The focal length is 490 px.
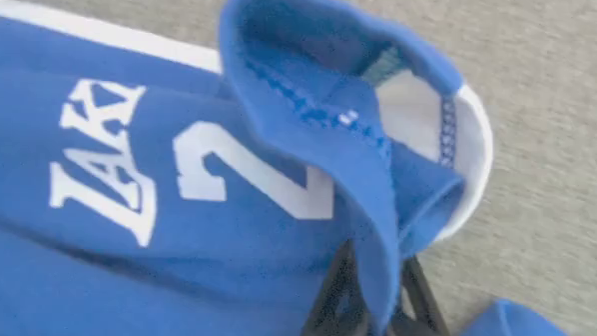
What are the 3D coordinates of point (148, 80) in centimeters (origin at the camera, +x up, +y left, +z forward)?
(2.0, 3.4, 12.0)

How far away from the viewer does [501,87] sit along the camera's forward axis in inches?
4.63

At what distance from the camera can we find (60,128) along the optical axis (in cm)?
10.5

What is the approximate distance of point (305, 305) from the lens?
0.316ft

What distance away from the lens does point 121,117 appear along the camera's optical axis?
0.10 m

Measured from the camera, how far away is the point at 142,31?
0.13 metres

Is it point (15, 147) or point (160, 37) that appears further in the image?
point (160, 37)

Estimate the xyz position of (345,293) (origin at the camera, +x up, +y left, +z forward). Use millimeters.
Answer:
(-23, -9, 87)

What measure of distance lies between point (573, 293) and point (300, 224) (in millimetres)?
60

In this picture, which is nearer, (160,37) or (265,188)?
(265,188)

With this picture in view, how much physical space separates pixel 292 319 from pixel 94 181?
1.88 inches

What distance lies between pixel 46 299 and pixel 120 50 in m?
0.06

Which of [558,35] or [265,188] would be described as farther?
[558,35]

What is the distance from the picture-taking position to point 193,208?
101 mm

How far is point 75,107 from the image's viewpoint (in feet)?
0.35

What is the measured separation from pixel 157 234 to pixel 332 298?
0.125 feet

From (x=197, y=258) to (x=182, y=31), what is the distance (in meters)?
0.06

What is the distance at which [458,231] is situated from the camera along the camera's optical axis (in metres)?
0.10

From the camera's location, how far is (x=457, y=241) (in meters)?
0.10

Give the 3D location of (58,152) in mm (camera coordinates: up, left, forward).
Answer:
(3, 47, 104)

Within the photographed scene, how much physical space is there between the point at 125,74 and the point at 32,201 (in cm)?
3.6
